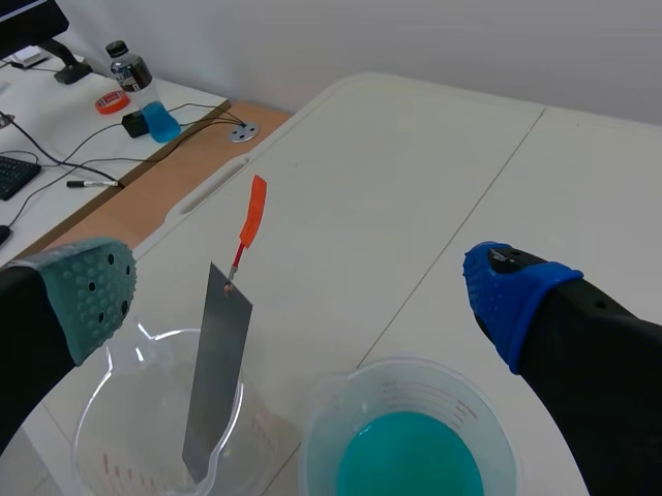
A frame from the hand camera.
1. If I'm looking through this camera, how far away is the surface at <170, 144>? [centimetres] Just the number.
93.8
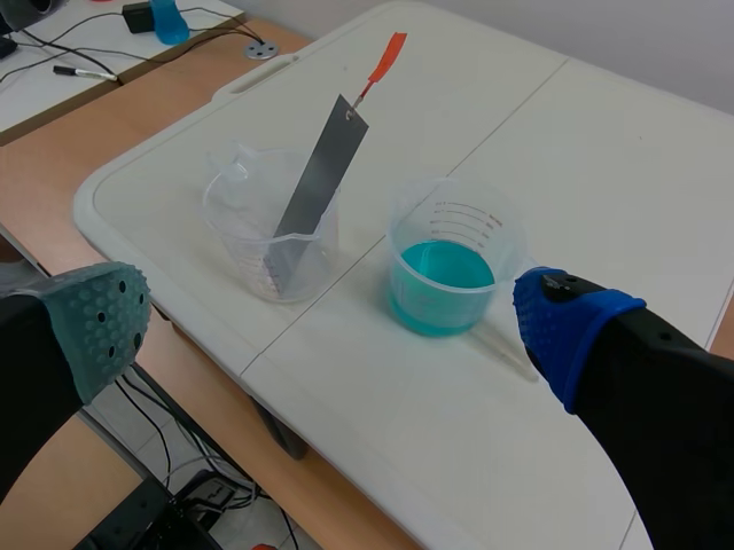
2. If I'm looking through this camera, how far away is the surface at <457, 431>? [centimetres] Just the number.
31.3
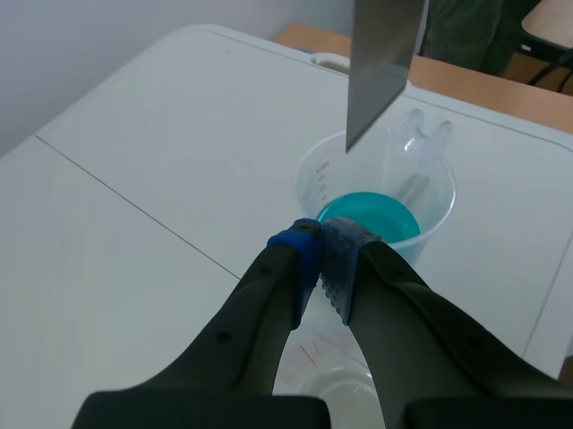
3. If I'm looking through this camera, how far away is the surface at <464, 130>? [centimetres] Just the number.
34.3
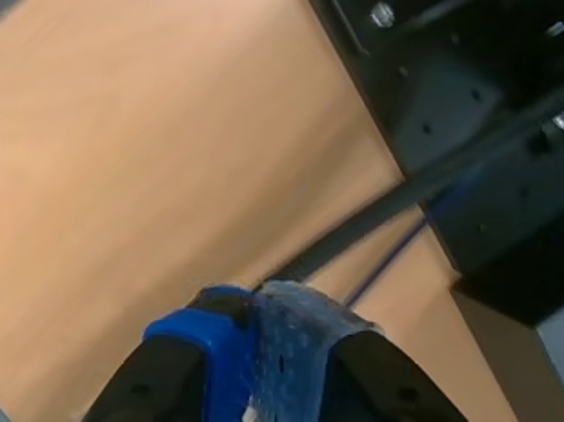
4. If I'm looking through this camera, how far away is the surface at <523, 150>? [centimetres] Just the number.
39.4
